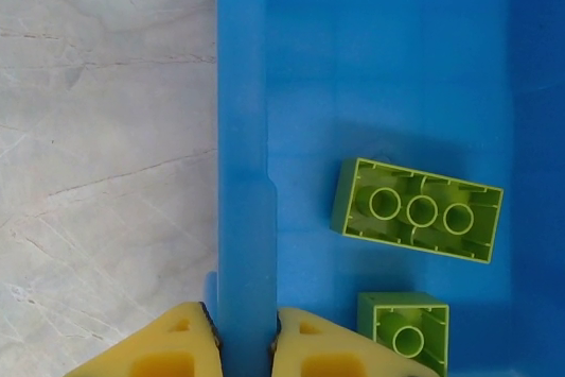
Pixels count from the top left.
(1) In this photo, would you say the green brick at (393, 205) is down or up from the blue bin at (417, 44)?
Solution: down
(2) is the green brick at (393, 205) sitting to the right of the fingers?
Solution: yes
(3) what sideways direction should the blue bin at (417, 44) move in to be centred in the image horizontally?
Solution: left
